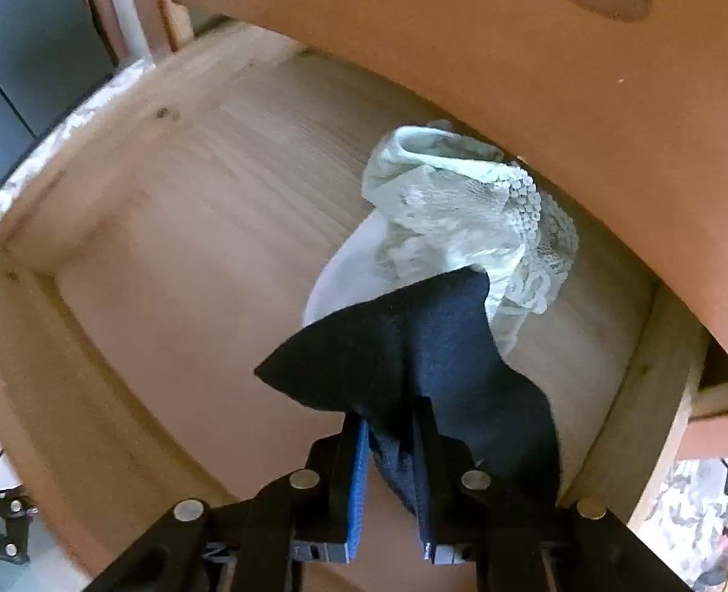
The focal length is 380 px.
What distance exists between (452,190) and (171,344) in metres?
0.179

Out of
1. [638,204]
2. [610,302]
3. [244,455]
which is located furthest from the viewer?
[610,302]

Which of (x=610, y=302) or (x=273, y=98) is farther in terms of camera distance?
(x=273, y=98)

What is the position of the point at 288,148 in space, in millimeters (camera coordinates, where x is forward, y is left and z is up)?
(246, 54, 103)

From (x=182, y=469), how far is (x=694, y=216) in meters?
0.254

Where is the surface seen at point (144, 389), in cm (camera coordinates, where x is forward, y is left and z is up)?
(19.0, 12.9, -5.3)

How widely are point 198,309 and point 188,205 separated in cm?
7.4

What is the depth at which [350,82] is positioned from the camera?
27.4 centimetres

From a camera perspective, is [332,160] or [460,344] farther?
[332,160]

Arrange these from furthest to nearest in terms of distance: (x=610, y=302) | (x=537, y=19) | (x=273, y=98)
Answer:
(x=273, y=98) > (x=610, y=302) > (x=537, y=19)

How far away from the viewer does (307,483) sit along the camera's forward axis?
0.239 feet

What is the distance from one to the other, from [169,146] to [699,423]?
0.380 metres

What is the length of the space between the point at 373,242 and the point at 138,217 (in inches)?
6.49

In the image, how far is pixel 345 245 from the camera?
208mm

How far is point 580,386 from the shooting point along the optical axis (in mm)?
196

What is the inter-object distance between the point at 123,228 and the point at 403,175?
7.48 inches

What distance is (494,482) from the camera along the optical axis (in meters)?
0.069

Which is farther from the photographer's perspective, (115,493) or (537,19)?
(115,493)

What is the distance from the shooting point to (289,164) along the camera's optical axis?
24.1 centimetres

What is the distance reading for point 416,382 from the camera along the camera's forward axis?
12.5 centimetres

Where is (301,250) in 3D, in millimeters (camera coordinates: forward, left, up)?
(221, 37, 27)

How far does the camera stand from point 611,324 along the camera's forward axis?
0.210m

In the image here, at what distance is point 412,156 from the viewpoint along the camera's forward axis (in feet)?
0.603
